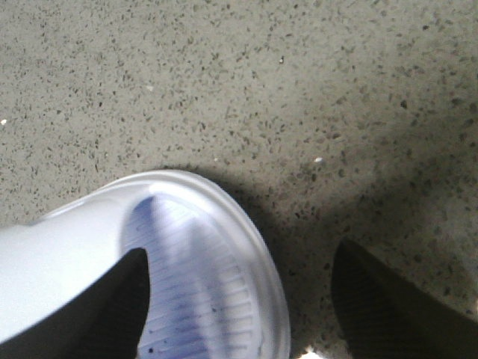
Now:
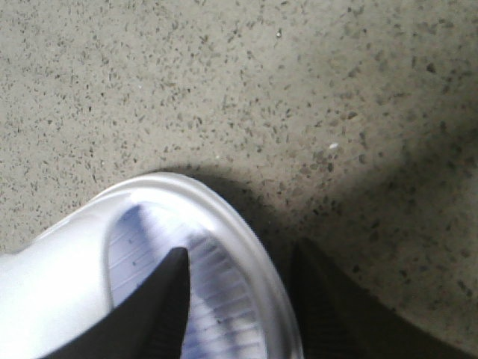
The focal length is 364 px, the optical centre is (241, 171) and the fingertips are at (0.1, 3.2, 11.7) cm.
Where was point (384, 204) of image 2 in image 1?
[355, 213]
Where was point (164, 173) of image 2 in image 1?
[172, 169]
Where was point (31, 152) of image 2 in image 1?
[36, 138]
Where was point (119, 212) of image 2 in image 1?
[137, 199]
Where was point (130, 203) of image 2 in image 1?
[148, 192]
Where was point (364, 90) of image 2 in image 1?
[348, 115]
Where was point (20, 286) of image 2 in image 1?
[34, 254]
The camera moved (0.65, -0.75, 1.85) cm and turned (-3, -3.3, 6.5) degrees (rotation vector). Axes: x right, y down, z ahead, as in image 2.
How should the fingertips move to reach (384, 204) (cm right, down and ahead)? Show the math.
In image 1: (355, 213)
Lens distortion: small
Corrected for the turn = (355, 213) rotated by (3, 3.3, -6.5) degrees = (381, 180)
Shift in y = 180 − 204 = -24 px
Pixels from centre = 180 − 171 = 9 px
Depth = (focal length × move down − pixels from centre × move ahead) / shift = (364 × (-0.75) − 9 × 1.85) / (-24) = (-273 − 16.65) / (-24) = -289.65 / (-24) = 12.1 cm
Right of the camera = (x − centre x) × depth / focal length = (384 − 241) × 12.1 / 364 = 4.8 cm
Down from the camera = (y − centre y) × depth / focal length = (204 − 171) × 12.1 / 364 = 1.1 cm
From the fingertips = (right, down, depth) − fingertips = (4.8, 1.1, 12.1) − (0.1, 3.2, 11.7) = (4.7, -2.1, 0.4) cm
Would the fingertips close on that exact spot? maybe
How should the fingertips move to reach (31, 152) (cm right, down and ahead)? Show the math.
In image 1: (36, 138)
Lens distortion: small
Corrected for the turn = (36, 138) rotated by (3, 3.3, -6.5) degrees = (59, 142)
Shift in x = 59 − 31 = 28 px
Pixels from centre = 59 − 241 = -182 px
Depth = (focal length × move right − pixels from centre × move ahead) / shift = (364 × 0.65 − (-182) × 1.85) / 28 = (236.6 − (-336.7)) / 28 = 573.3 / 28 = 20.5 cm
Right of the camera = (x − centre x) × depth / focal length = (31 − 241) × 20.5 / 364 = -11.8 cm
Down from the camera = (y − centre y) × depth / focal length = (152 − 171) × 20.5 / 364 = -1.1 cm
From the fingertips = (right, down, depth) − fingertips = (-11.8, -1.1, 20.5) − (0.1, 3.2, 11.7) = (-11.9, -4.3, 8.8) cm
Would the fingertips close on that exact spot? no
